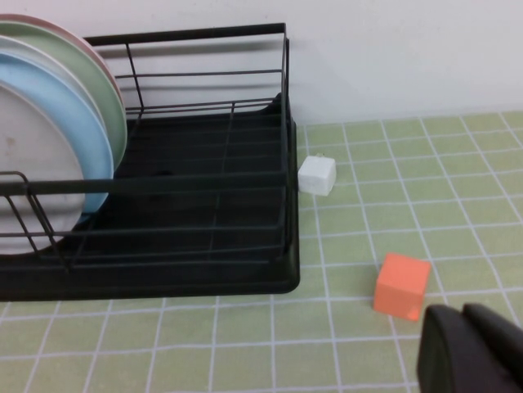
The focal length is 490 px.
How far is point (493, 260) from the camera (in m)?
0.450
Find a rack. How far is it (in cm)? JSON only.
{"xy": [205, 184], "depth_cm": 37.6}
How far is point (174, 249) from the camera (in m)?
0.464
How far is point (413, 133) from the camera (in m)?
0.606
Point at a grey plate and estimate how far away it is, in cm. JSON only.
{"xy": [37, 151], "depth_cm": 45.2}
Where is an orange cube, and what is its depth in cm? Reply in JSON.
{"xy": [400, 285], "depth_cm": 39.4}
